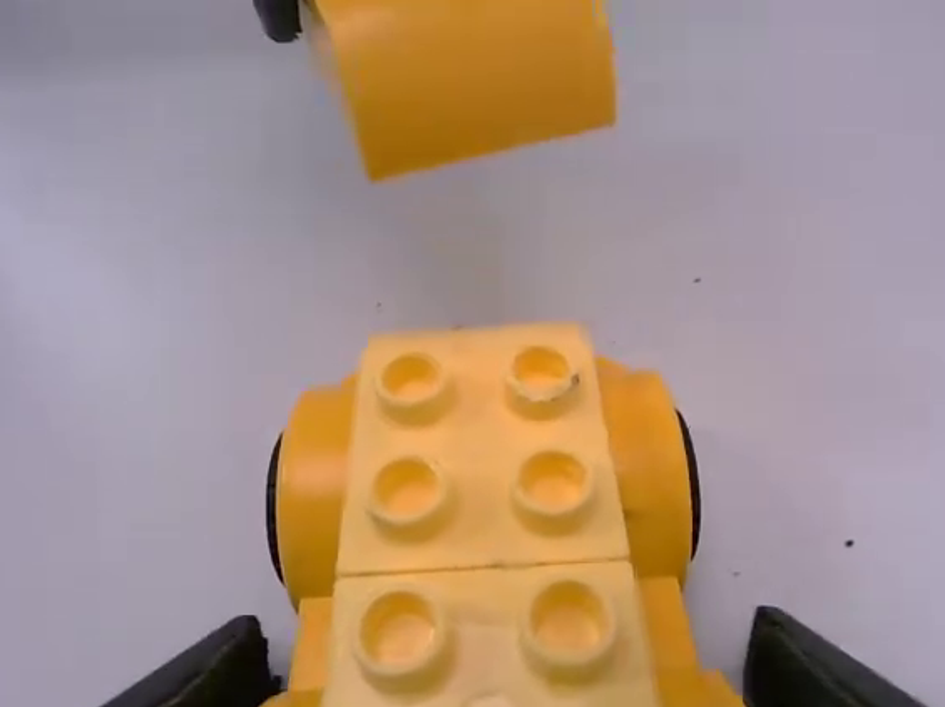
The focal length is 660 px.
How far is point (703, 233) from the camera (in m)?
0.17
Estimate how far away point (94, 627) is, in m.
0.11
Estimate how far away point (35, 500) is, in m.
0.13
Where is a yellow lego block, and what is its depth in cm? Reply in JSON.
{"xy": [485, 686], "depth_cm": 6.4}
